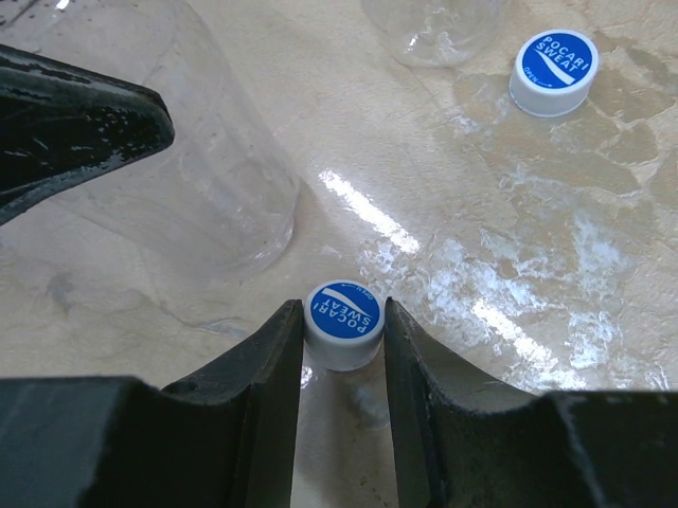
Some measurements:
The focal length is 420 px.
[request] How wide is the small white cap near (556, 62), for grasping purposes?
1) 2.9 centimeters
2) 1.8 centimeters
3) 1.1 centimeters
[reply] 1) 2.9 centimeters
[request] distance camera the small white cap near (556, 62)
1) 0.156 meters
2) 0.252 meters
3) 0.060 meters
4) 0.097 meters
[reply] 1) 0.156 meters
